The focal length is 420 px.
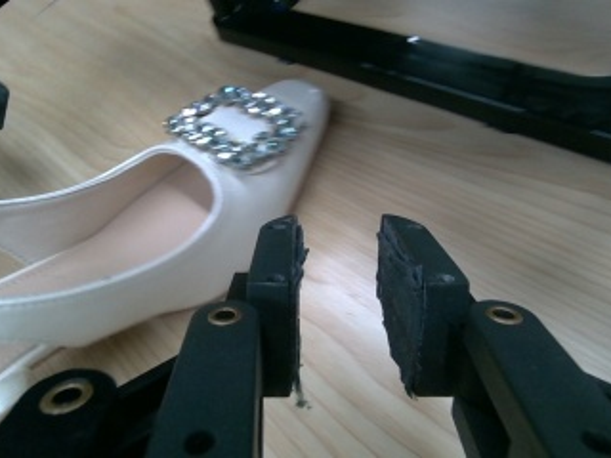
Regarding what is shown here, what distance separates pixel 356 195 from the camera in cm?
18.6

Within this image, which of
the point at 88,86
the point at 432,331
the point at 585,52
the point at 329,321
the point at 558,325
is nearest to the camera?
the point at 432,331

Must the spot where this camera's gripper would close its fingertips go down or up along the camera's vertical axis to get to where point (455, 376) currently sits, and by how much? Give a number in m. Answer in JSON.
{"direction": "down", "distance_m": 0.021}

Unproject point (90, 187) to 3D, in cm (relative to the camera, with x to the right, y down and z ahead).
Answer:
(-9.2, -1.8, 17.8)

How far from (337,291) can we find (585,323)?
86 mm

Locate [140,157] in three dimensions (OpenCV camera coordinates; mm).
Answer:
(-73, -32, 184)

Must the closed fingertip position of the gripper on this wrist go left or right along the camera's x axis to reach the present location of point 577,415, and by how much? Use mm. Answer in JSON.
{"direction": "right", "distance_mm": 25}

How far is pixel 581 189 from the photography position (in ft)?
0.521

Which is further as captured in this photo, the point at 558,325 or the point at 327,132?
the point at 327,132

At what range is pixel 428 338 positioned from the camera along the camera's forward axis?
7.7 centimetres

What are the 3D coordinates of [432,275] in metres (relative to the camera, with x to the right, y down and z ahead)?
(0.023, 0.008, 0.075)

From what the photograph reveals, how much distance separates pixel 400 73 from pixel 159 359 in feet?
0.562

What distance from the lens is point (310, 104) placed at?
0.594 feet

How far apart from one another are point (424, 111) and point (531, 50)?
0.196 feet

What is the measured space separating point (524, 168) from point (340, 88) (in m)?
0.102

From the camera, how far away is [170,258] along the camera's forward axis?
0.466ft

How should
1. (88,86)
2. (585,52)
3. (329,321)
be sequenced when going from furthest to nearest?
(88,86)
(585,52)
(329,321)

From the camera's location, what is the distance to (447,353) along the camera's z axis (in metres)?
0.077

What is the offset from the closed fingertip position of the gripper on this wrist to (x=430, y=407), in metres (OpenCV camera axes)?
(0.032, 0.053, 0.025)

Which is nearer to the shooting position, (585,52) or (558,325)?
(558,325)

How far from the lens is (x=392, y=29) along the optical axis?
9.21 inches

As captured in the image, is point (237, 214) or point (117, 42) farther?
point (117, 42)

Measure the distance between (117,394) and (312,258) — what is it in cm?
12.1

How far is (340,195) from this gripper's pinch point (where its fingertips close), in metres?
0.080

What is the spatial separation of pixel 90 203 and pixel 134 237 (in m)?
0.025

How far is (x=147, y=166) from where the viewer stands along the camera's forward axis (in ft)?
0.621

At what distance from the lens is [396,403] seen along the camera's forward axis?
141mm
